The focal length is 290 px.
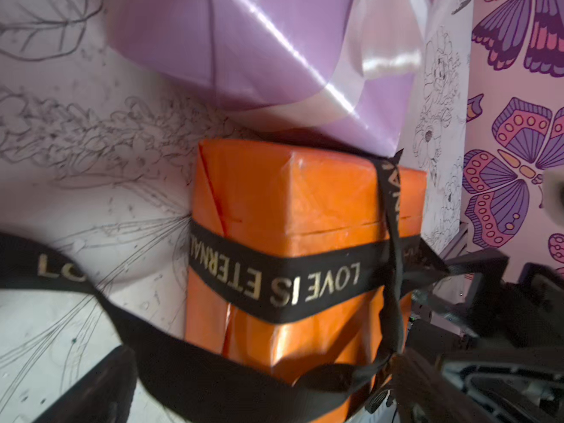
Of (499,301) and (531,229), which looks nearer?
(499,301)

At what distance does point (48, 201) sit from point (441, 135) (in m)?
0.464

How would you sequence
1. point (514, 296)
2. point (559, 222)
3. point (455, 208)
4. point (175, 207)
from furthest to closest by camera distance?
point (455, 208), point (514, 296), point (559, 222), point (175, 207)

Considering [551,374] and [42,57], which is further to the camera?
[551,374]

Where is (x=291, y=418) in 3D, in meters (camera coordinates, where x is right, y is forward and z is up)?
(0.003, 0.106, -0.069)

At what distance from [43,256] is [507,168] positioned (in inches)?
25.66

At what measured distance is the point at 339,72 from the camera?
110 millimetres

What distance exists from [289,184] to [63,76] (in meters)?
0.102

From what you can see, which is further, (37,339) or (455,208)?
(455,208)

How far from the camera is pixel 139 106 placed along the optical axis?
134 mm

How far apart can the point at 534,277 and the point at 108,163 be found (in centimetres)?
29.1

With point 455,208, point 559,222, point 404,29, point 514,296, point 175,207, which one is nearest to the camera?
point 404,29

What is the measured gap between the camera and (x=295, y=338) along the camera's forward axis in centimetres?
11.7

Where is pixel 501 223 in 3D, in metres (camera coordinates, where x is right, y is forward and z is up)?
(0.406, 0.562, -0.019)

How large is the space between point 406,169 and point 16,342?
203mm

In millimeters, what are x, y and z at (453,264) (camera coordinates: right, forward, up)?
(134, 236, -38)

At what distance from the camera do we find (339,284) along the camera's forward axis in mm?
130

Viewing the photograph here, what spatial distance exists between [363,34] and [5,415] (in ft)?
0.678

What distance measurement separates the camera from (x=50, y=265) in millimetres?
117

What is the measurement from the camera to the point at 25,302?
115 millimetres

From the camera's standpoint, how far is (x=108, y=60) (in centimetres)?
12.3

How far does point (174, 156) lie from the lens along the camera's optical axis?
0.494ft

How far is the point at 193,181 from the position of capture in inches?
6.31
